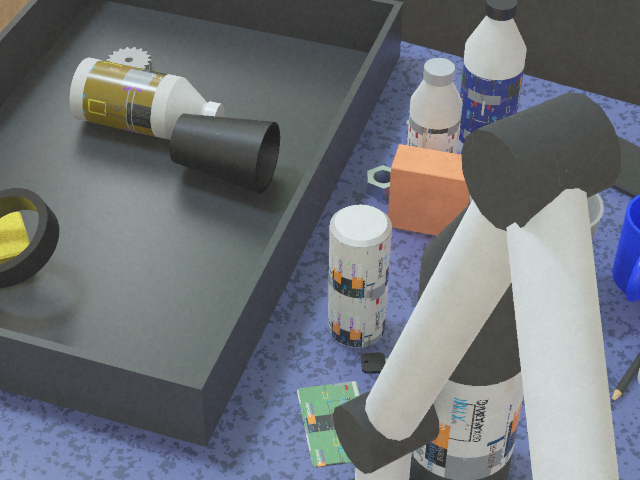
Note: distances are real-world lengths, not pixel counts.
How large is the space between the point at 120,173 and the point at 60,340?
236 mm

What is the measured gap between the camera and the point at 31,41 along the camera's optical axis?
4.694 ft

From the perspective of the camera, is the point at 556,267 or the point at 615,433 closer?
the point at 556,267

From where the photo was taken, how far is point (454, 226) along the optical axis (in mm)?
865

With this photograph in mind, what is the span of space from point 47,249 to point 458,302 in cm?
53.8

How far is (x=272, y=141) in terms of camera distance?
1307mm

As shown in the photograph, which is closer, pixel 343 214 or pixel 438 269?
pixel 438 269

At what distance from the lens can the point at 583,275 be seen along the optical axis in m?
0.598

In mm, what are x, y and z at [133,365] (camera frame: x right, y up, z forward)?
(-153, -103, 1029)

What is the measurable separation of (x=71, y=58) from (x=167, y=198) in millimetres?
278

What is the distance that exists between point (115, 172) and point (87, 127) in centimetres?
8.5

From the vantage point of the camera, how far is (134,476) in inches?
40.96

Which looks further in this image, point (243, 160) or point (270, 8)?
point (270, 8)

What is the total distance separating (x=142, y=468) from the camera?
1046 millimetres

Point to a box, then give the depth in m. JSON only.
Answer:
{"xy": [426, 189], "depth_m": 1.217}

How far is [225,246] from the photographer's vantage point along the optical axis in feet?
4.058

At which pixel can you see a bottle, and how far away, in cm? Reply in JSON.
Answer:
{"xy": [134, 98], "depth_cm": 131.6}

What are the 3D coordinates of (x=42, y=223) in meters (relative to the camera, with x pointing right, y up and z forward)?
(-0.251, 0.015, 1.138)

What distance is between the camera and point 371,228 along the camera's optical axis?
1.065m
